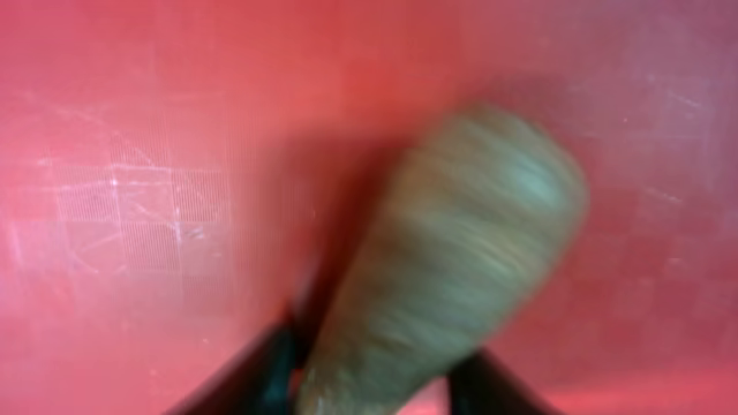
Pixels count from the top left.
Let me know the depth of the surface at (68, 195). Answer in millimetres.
Around 84 millimeters.
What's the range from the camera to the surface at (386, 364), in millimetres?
Around 78 millimeters.
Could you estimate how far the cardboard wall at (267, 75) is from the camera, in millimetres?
Not in view.
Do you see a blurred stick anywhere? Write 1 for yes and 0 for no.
1
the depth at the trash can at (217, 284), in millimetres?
Trash can not found.
